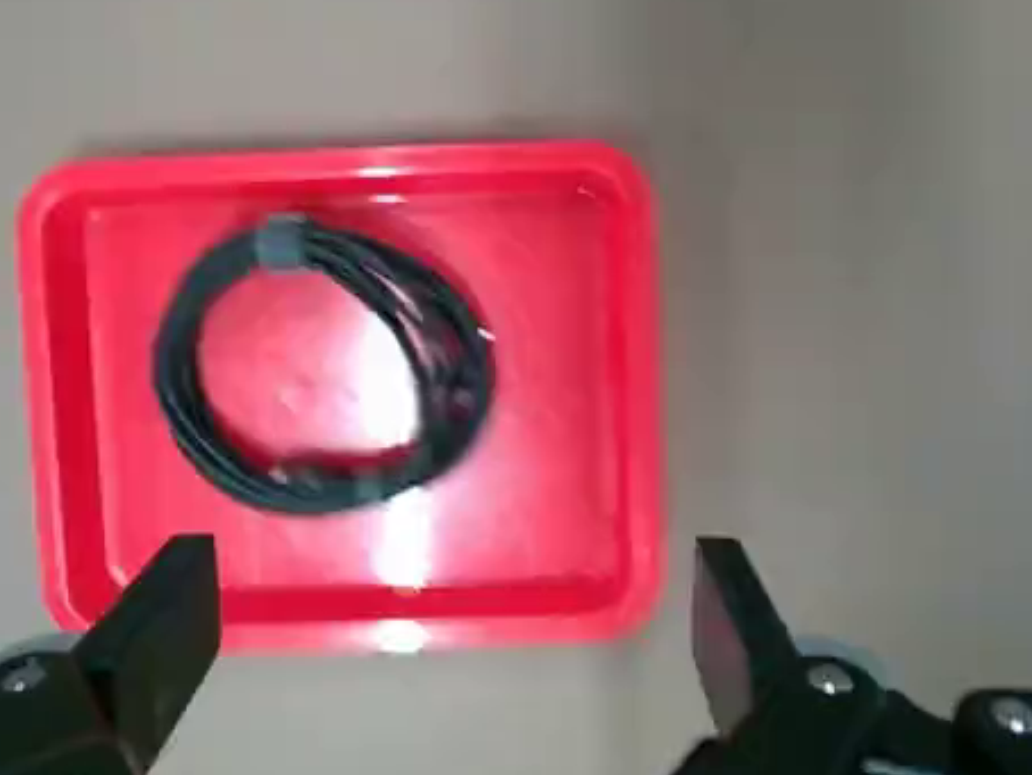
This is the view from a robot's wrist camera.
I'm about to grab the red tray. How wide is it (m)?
0.321 m
